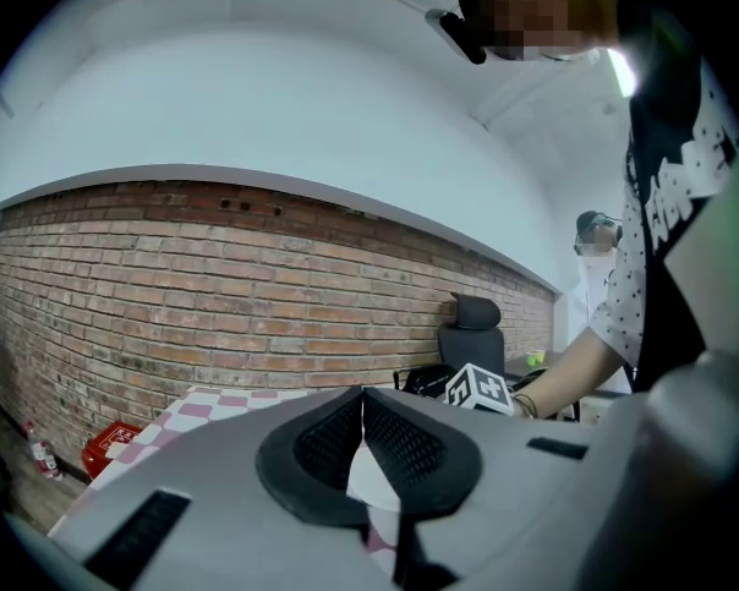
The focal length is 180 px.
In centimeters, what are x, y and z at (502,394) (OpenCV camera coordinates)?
(17.6, 12.9, 19.7)

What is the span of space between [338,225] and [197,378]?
755 millimetres

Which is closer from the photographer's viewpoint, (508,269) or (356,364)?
(356,364)

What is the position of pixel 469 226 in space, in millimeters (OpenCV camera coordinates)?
(512, -350, 856)

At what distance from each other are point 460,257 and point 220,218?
1160mm

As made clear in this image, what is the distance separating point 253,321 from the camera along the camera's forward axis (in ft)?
1.771

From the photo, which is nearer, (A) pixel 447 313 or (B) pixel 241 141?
(B) pixel 241 141

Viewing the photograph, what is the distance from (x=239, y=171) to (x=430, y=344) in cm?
101.9

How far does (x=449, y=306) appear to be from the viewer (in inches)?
36.36

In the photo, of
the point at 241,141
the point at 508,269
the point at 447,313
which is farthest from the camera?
the point at 508,269

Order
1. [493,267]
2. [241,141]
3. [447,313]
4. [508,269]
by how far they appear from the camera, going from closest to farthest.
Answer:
[241,141]
[447,313]
[493,267]
[508,269]

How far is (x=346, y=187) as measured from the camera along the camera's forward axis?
573 mm

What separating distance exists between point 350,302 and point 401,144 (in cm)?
76.6

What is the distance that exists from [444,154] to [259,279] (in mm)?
1127

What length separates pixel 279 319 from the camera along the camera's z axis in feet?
1.892

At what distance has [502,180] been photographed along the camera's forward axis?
118.4 cm

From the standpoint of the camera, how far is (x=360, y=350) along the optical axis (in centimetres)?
69.0

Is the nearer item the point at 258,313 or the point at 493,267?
the point at 258,313

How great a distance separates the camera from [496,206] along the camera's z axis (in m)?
1.044

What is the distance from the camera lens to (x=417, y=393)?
0.498 meters

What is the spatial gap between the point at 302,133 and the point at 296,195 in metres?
0.233

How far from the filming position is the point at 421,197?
722 mm

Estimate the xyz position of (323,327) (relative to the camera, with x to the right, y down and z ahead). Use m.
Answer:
(-0.163, 0.114, 0.638)
